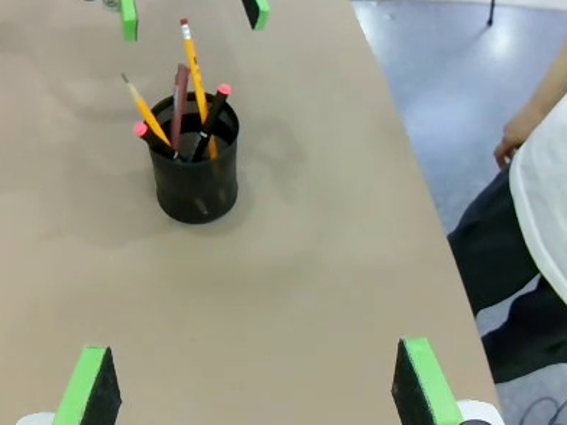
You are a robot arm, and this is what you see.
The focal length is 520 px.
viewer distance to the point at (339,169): 552 mm.
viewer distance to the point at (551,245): 635 mm.
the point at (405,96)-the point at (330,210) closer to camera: The point at (330,210).
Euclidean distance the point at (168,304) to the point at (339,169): 226 mm.
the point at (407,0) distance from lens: 2335 mm.
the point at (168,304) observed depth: 458 mm.
